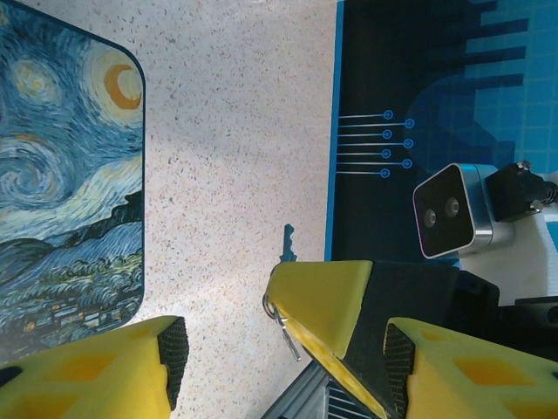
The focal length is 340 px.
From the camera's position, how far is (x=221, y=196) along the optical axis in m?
0.35

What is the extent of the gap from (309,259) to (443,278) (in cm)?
44.5

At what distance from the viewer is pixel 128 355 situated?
0.07 meters

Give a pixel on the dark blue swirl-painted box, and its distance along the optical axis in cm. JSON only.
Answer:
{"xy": [61, 183], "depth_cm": 13.0}

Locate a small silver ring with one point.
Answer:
(269, 305)

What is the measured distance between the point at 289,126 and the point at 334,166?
0.756 ft

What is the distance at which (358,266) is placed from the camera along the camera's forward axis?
121 mm

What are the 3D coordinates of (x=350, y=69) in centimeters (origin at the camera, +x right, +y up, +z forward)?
(14.2, 27.9, 67.6)

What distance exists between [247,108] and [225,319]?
0.759 feet

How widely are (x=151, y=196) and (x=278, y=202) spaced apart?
0.22m

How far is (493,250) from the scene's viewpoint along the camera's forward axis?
0.530 ft

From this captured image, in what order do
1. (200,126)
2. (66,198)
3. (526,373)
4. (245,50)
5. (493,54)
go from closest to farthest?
(526,373) → (66,198) → (200,126) → (245,50) → (493,54)

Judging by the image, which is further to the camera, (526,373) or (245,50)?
(245,50)

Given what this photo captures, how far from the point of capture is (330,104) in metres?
0.61

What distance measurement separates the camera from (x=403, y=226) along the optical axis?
640mm

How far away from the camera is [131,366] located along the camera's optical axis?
0.06 m

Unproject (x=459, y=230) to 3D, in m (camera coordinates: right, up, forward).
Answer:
(0.087, -0.010, 0.161)

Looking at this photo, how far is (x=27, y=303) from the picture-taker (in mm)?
123

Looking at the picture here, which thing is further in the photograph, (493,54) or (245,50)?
(493,54)
